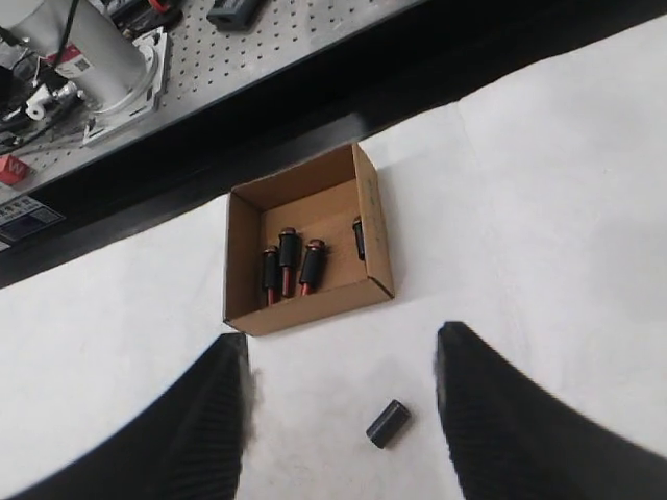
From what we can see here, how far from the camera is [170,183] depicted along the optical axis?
0.673 metres

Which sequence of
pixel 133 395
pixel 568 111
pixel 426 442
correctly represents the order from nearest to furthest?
1. pixel 426 442
2. pixel 568 111
3. pixel 133 395

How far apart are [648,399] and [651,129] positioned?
0.691 feet

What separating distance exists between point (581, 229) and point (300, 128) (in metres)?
0.335

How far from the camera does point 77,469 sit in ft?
0.245

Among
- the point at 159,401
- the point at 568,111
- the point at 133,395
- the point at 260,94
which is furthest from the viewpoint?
the point at 260,94

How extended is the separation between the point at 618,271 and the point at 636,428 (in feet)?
0.352

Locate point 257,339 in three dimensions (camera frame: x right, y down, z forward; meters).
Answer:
(-0.076, 0.105, 0.488)

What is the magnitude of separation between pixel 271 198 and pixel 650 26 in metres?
0.386

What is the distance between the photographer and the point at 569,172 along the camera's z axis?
1.392ft

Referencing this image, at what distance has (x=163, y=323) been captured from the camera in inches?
21.83

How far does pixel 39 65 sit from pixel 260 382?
68.8cm

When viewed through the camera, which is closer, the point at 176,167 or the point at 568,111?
the point at 568,111

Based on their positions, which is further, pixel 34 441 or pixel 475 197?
pixel 34 441

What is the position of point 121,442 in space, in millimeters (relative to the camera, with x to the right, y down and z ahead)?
(-34, 34, 81)

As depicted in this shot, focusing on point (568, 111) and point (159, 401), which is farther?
point (568, 111)

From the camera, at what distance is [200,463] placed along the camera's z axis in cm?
9.6

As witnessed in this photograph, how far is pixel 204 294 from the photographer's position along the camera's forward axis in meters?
0.548

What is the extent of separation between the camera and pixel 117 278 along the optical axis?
0.625m

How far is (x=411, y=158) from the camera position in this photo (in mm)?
506

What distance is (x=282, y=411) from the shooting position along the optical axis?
1.447 feet

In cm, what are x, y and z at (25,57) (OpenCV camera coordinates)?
(-53.8, -29.5, 89.1)

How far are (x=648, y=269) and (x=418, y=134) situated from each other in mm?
239
